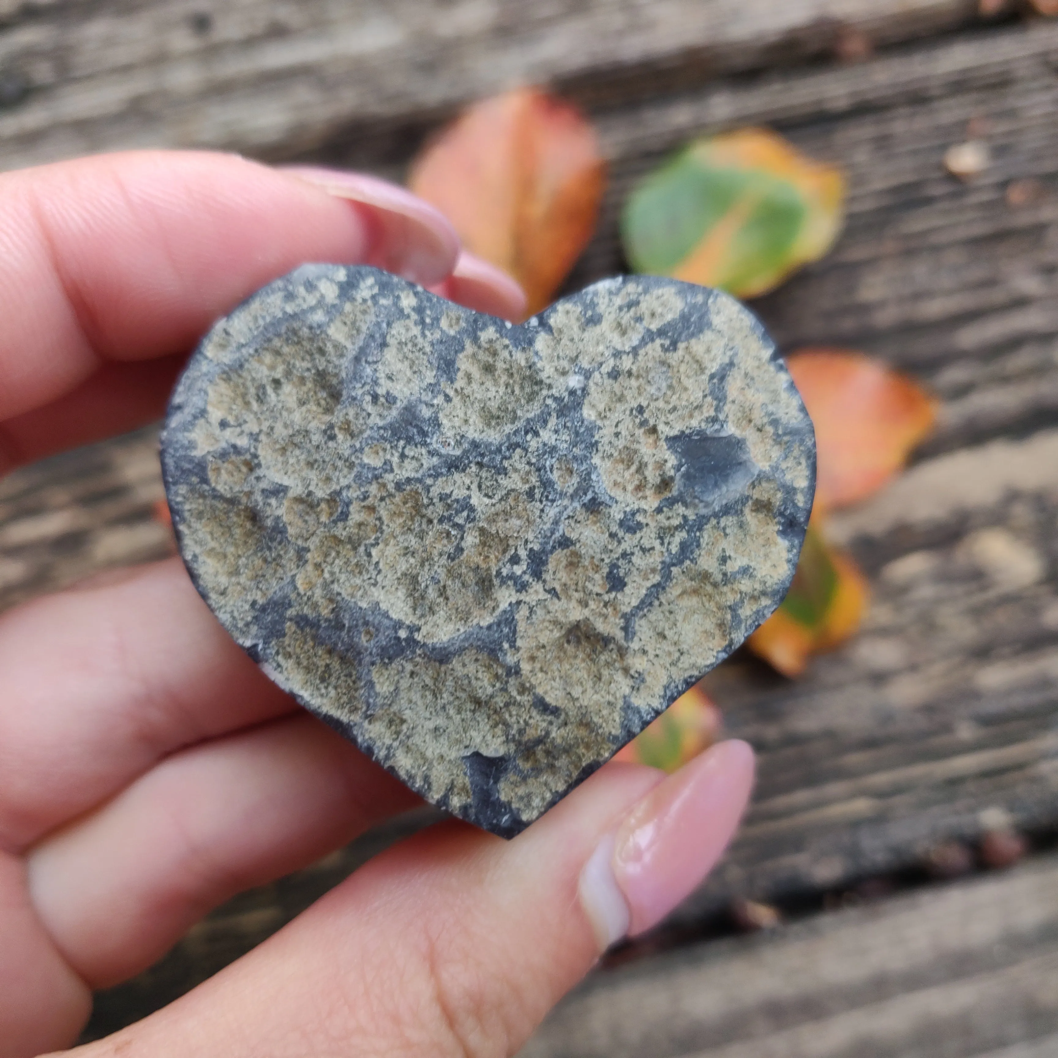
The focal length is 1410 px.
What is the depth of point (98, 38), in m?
0.169
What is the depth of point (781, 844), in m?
0.170
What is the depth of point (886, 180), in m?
0.173
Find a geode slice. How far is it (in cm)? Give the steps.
Pixel: (490, 514)
Edge pixels: (173, 498), (802, 530)
Apparent span = √((802 - 173)² + (530 - 498)²) = 630 px
Real span ≈ 5.4 cm
Depth = focal length × real span / apparent span = 1410 × 5.4 / 630 = 12.1 cm
